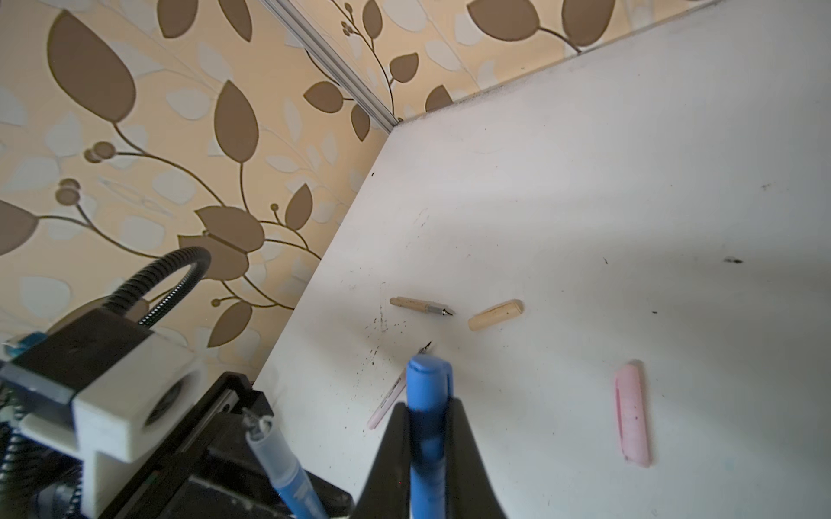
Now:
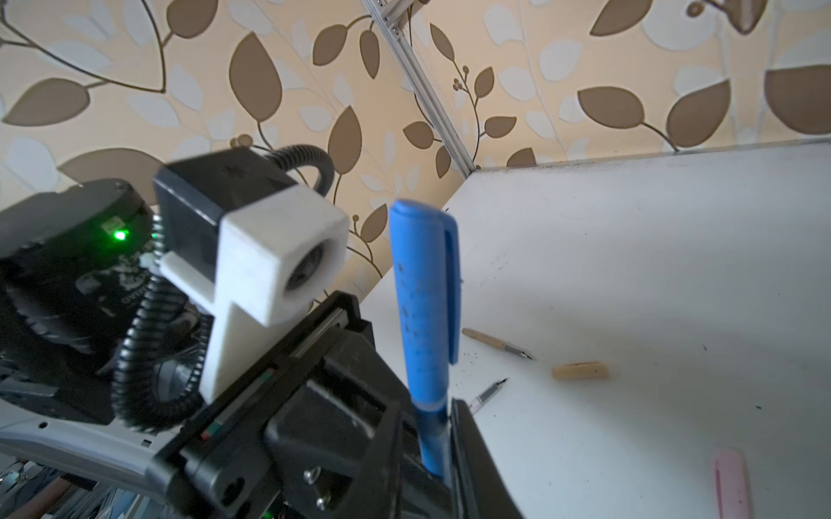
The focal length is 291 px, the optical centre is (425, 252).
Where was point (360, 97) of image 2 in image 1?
[238, 66]
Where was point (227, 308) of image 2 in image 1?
moved
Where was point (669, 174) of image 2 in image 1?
[570, 79]
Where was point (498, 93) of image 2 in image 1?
[390, 28]
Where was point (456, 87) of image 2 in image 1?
[347, 32]
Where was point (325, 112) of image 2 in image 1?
[199, 94]
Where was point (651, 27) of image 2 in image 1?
out of view
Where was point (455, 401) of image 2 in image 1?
moved
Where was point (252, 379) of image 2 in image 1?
moved
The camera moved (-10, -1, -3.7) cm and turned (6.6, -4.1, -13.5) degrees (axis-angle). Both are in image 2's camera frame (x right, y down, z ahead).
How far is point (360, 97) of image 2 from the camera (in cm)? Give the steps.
In image 1: (238, 66)
Lens distortion: small, but non-square pixels can throw off triangulation
Depth ~ 72.1 cm
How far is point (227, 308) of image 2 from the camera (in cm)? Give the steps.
In image 1: it moved, so can't triangulate
Depth ~ 8.7 cm
